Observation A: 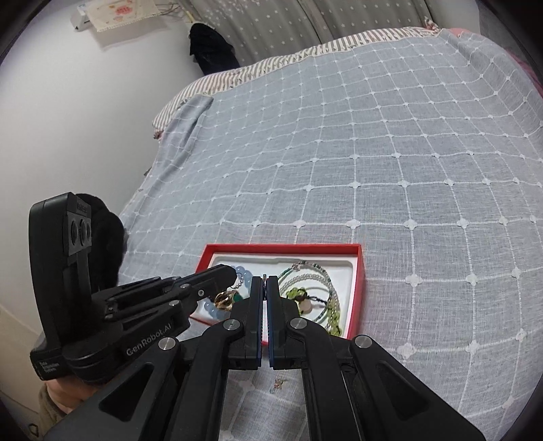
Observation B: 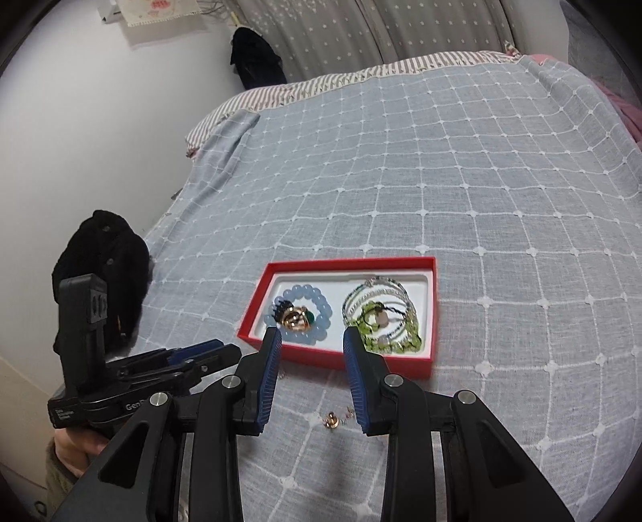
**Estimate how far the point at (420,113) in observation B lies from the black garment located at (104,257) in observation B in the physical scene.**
The segment joining the black garment located at (104,257) in observation B and the point at (420,113) in observation B has a length of 84.1 cm.

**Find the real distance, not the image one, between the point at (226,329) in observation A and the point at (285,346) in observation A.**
The direct distance between the point at (226,329) in observation A and the point at (285,346) in observation A works out to 2.4 cm.

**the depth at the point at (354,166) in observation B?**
The distance between the lens and the point at (354,166) in observation B is 47.8 cm.

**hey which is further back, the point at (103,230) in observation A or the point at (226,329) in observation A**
For the point at (103,230) in observation A versus the point at (226,329) in observation A, the deeper object is the point at (103,230) in observation A.

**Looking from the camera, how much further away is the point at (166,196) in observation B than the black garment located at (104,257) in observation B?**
From the viewpoint, the point at (166,196) in observation B is farther than the black garment located at (104,257) in observation B by approximately 116.2 cm.

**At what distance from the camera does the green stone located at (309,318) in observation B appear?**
The camera depth at the green stone located at (309,318) in observation B is 22.4 cm.

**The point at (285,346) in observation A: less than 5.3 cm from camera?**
No

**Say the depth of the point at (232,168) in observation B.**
The picture puts the point at (232,168) in observation B at a depth of 75.6 cm.

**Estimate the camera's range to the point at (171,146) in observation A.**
The point at (171,146) in observation A has a depth from the camera of 78.2 cm.

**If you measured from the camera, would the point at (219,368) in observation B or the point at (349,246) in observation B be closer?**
Between the point at (219,368) in observation B and the point at (349,246) in observation B, the one more in the foreground is the point at (219,368) in observation B.

